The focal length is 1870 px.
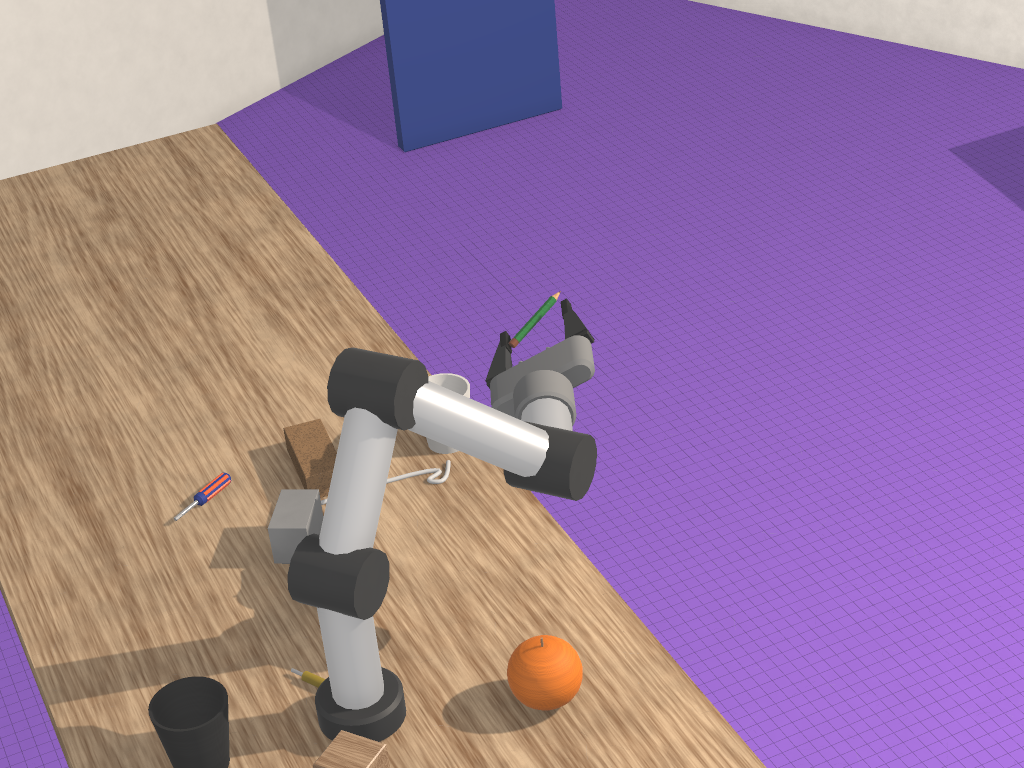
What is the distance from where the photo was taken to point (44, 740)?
121.47 inches

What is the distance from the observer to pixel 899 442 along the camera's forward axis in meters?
3.593

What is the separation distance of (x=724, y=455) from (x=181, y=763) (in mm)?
1978

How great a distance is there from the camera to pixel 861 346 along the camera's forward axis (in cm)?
389.1

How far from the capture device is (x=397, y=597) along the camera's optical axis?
6.590 feet

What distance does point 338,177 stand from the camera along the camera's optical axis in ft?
15.616

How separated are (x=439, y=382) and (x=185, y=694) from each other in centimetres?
57.1

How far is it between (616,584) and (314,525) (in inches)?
51.32

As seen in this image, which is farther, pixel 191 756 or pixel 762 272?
pixel 762 272

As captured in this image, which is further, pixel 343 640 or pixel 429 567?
pixel 429 567

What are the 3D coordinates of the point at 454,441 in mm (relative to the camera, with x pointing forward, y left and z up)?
(1787, 55, -55)

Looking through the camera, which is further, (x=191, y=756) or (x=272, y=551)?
(x=272, y=551)

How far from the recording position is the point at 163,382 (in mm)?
2416

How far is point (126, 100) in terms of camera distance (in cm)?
482.9

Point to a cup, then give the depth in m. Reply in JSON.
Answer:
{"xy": [193, 722], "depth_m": 1.824}

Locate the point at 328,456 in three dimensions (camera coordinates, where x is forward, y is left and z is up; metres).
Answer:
(2.183, 0.215, -0.085)

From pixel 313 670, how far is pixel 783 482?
1752mm

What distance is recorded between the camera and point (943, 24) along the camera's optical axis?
16.604 ft

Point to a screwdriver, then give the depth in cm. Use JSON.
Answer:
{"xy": [207, 492], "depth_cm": 217.7}
